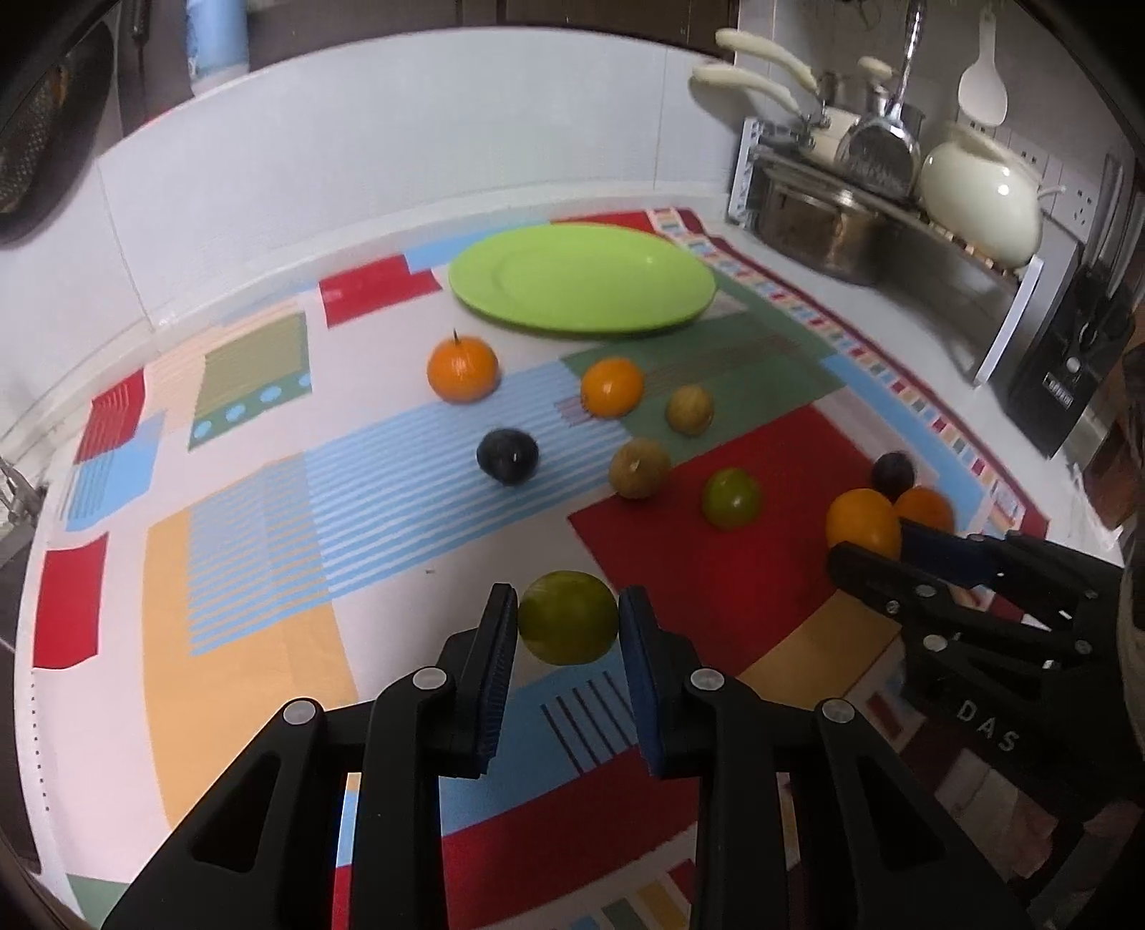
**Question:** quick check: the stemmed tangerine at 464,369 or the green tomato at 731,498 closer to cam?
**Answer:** green tomato

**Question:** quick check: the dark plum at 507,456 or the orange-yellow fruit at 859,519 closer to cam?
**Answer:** orange-yellow fruit

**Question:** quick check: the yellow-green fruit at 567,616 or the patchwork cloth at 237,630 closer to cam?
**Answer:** yellow-green fruit

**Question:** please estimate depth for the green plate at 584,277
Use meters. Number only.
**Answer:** 0.343

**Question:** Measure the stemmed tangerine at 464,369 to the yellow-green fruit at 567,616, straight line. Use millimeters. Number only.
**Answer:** 155

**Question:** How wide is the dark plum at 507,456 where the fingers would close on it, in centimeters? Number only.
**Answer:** 2.9

